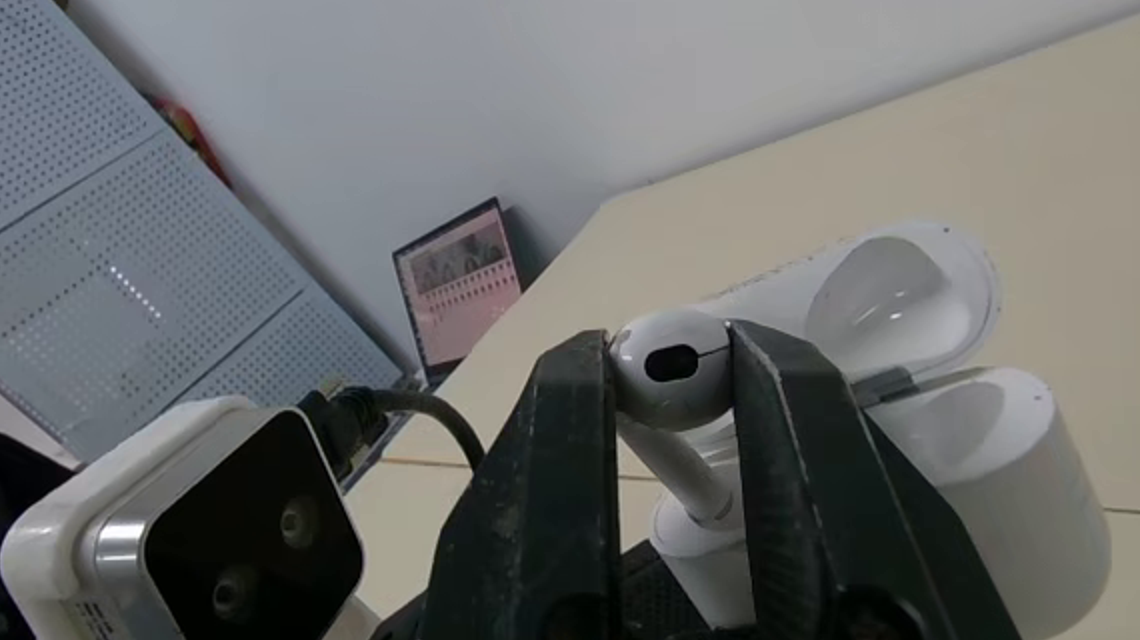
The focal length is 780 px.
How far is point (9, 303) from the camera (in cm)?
119.6
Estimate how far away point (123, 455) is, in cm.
13.0
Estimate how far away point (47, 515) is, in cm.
11.9
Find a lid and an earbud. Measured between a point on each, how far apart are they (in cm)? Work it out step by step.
Lid: at (909, 297), depth: about 10.8 cm
Earbud: at (669, 357), depth: about 9.6 cm
Gap across the image: about 3.5 cm
Depth gap = 10.8 - 9.6 = 1.2 cm
Distance = sqrt(gap across the image^2 + depth gap^2) = sqrt(3.5^2 + 1.2^2) = 3.7 cm
